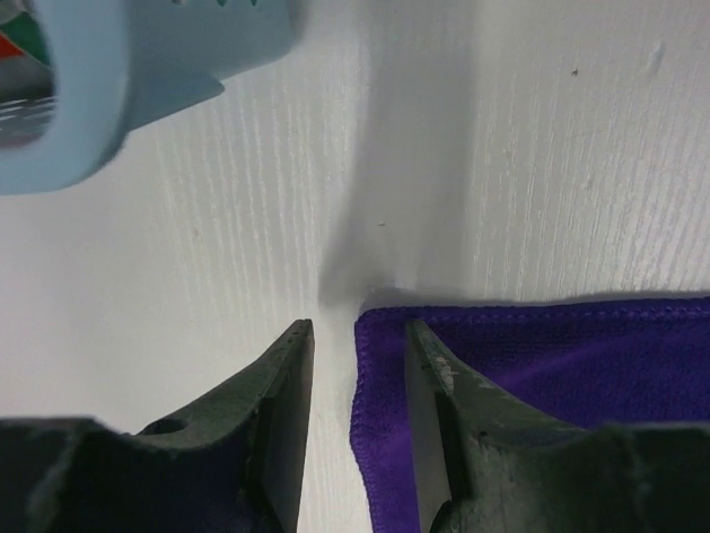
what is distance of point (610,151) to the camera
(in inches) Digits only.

4.6

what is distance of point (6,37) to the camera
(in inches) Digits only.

4.1

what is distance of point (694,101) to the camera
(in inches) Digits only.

4.2

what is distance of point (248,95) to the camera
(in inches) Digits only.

5.3

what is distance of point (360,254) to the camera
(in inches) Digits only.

5.8

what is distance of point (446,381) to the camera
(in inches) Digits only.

3.6

